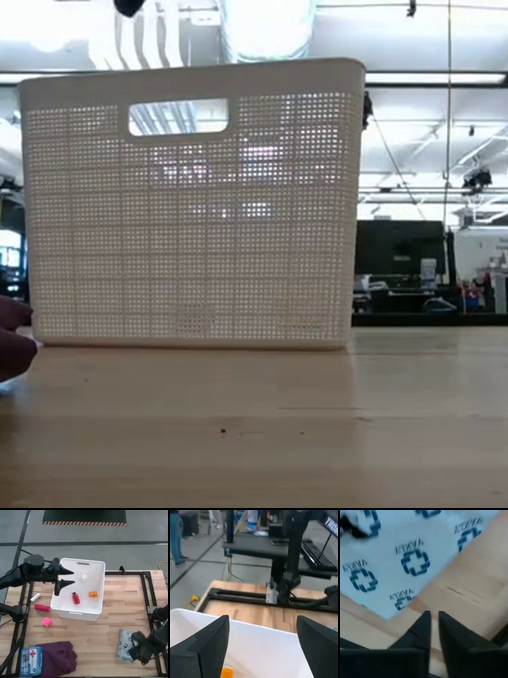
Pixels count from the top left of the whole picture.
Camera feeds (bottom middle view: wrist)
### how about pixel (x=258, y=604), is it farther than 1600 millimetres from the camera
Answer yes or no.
No

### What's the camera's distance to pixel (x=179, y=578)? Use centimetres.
250.4 centimetres

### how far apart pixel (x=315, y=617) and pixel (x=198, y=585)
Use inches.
80.7 inches

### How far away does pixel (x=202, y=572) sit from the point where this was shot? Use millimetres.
2695 millimetres

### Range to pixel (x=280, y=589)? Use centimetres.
68.5 centimetres

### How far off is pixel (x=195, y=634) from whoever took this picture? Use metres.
0.073 metres

